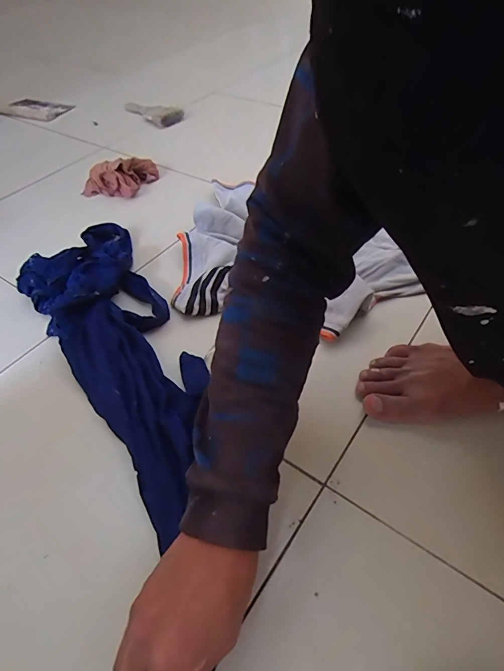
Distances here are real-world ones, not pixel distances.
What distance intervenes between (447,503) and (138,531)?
0.29 m

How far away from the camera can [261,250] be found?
31.3 centimetres

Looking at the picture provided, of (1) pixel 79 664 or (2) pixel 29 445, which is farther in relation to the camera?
(2) pixel 29 445

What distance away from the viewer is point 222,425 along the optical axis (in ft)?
1.01

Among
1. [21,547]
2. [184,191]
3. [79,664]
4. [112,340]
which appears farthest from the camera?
[184,191]

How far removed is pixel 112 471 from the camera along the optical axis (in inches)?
16.01

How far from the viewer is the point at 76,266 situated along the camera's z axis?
1.785ft

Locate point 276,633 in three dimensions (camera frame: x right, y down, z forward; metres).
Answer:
(0.019, 0.235, 0.317)

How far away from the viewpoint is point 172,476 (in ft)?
1.28

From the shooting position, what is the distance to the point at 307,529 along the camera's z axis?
0.37 m

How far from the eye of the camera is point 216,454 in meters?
0.30

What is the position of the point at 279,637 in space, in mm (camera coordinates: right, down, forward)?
(22, 237, 315)

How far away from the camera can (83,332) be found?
1.596ft

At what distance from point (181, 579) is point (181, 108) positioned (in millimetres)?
1065

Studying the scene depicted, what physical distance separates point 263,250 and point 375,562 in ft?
0.93

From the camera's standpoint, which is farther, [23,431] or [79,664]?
[23,431]

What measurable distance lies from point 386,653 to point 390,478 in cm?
13.8

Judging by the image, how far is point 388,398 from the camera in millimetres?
428

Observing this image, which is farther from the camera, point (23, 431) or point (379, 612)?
point (23, 431)

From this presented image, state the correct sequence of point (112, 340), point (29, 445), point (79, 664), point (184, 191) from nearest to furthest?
point (79, 664) → point (29, 445) → point (112, 340) → point (184, 191)

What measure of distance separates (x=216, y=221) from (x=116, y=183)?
258mm

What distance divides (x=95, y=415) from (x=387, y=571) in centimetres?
33.0

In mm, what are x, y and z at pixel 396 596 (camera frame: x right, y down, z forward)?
(119, 215, 332)
